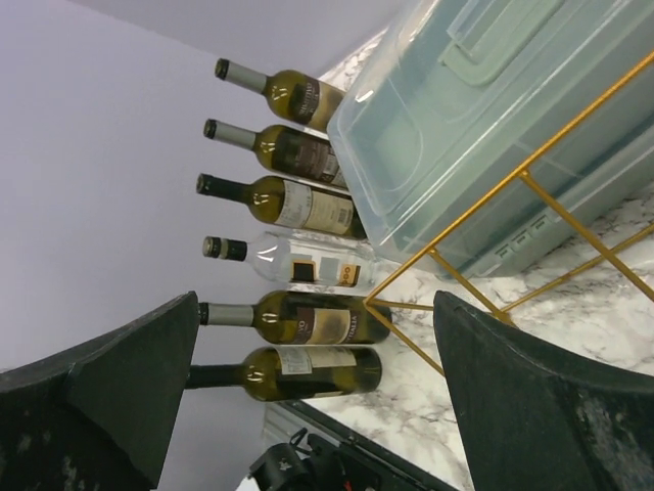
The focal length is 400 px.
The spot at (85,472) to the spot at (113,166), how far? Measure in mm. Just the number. 792
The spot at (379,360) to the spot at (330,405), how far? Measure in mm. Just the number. 171
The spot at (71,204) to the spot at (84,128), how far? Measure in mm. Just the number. 143
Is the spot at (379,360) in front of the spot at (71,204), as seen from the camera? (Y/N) Y
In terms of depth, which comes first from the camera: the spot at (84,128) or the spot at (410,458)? spot at (410,458)
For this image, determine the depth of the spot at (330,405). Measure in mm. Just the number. 719
